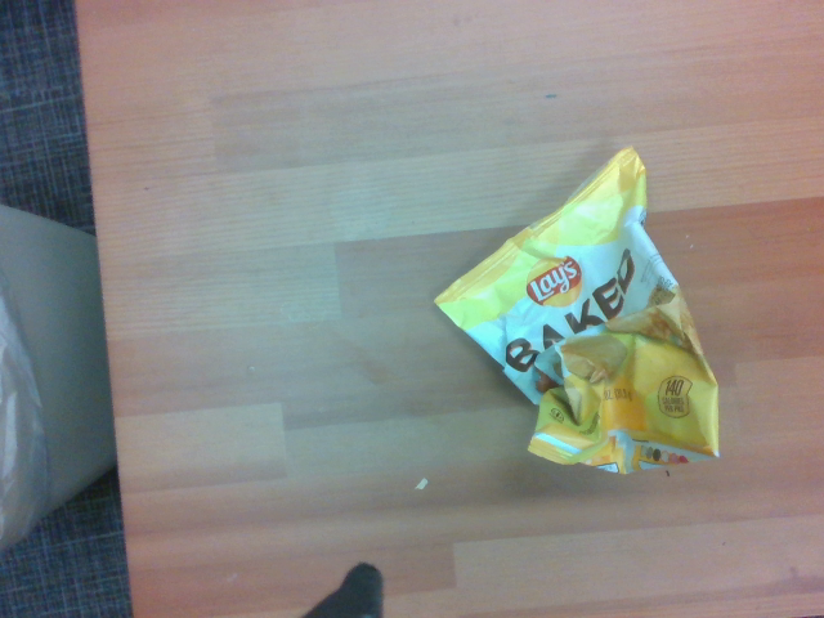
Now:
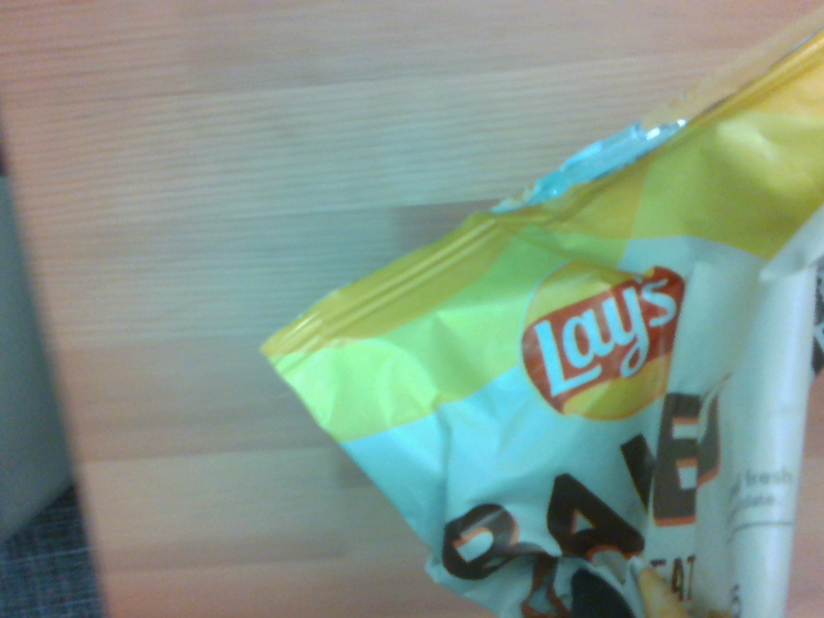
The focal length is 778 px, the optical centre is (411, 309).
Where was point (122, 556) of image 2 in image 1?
[141, 484]
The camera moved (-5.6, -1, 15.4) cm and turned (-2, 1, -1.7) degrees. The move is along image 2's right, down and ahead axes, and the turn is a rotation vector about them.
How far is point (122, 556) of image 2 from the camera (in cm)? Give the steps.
Match in image 1: (141, 484)
Lens distortion: small
With the camera's turn undone = (141, 484) rotated by (2, -1, 1.7) degrees = (123, 448)
Shift in y = 448 - 556 = -108 px
Pixels from centre = 448 - 309 = 139 px
Depth = (focal length * move down - pixels from centre * move ahead) / shift = (778 * (-1) - 139 * 15.4) / (-108) = (-778 - 2140.6) / (-108) = -2918.6 / (-108) = 27.0 cm
